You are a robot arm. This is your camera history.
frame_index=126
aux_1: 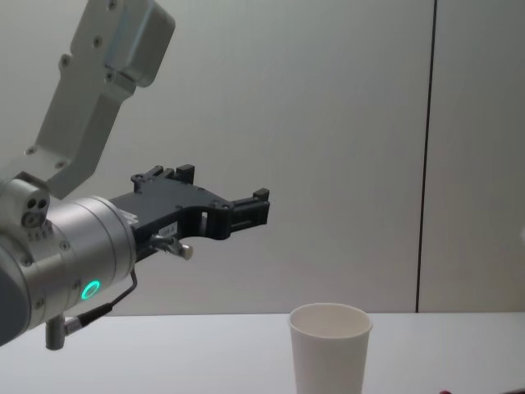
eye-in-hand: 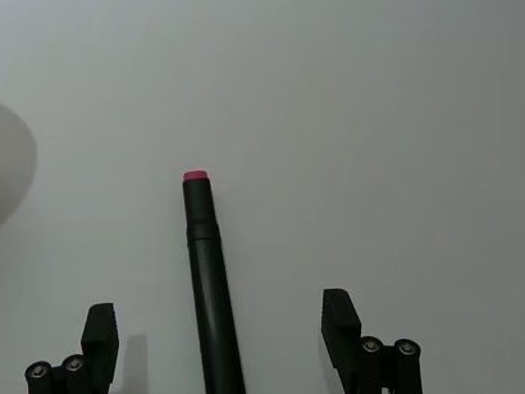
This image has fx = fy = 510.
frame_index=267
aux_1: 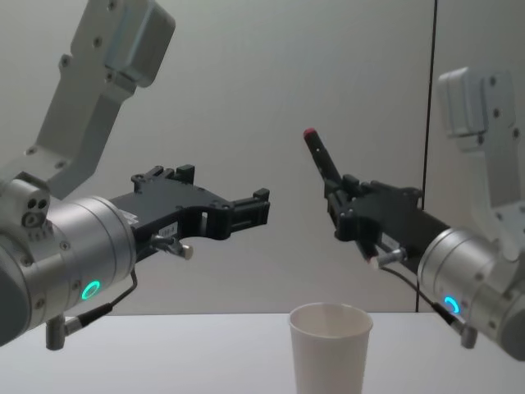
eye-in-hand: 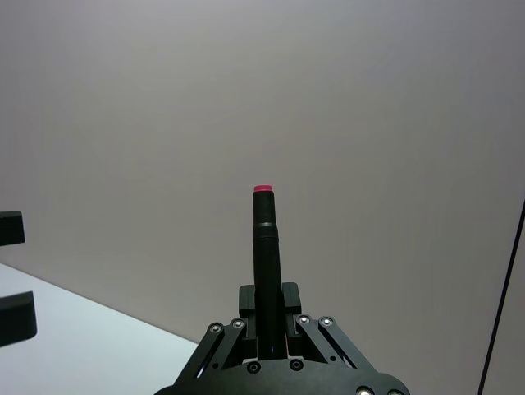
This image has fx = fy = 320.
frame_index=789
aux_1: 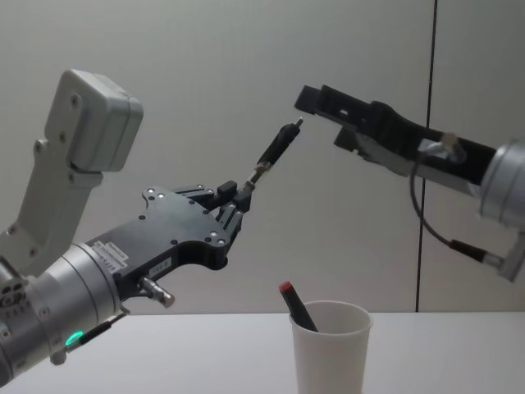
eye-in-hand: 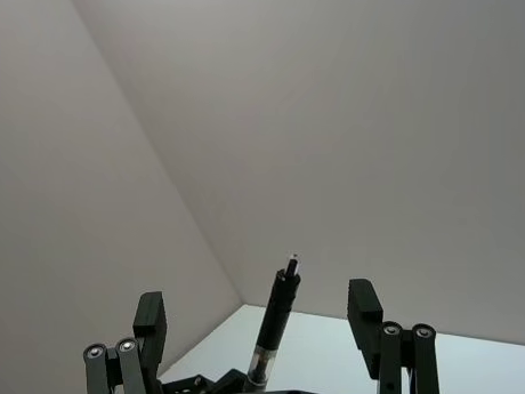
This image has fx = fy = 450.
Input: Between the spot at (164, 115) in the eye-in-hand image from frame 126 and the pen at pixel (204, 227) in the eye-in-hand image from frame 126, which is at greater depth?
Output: spot at (164, 115) in the eye-in-hand image from frame 126
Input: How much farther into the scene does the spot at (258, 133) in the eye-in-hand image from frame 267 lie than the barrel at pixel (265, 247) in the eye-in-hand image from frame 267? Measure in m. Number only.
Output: 0.309
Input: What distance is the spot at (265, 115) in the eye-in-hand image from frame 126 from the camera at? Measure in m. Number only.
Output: 0.287
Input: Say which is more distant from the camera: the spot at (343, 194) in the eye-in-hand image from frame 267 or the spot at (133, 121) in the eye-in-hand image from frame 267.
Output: spot at (133, 121) in the eye-in-hand image from frame 267
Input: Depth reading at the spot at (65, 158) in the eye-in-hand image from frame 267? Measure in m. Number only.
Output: 0.664
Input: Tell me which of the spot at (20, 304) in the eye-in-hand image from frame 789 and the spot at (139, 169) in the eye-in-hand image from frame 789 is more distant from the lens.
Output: spot at (139, 169) in the eye-in-hand image from frame 789
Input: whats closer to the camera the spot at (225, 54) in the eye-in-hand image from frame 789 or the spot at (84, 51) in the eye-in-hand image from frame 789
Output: spot at (225, 54) in the eye-in-hand image from frame 789
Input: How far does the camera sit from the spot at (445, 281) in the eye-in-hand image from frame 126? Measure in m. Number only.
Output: 0.252
